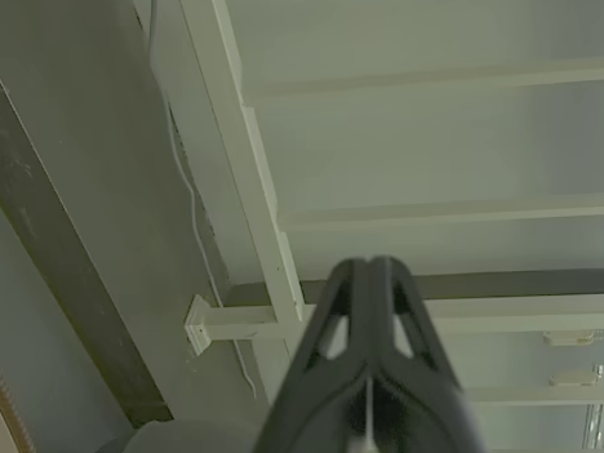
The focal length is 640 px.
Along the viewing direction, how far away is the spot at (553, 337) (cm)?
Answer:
104.6 cm
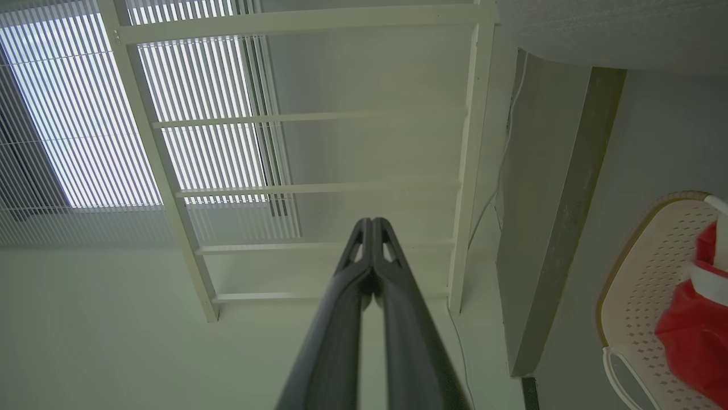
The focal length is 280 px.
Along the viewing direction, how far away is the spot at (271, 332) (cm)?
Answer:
94.8 cm
